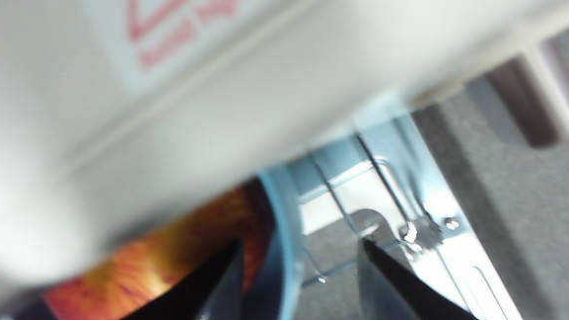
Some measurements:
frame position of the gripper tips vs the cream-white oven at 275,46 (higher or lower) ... Lower.
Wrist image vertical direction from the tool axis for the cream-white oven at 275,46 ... Up.
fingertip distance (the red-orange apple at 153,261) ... 1.7 inches.
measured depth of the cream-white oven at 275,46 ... 1.7 inches.
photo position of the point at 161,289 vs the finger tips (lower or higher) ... Lower.
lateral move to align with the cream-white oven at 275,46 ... Left 0.1 inches.
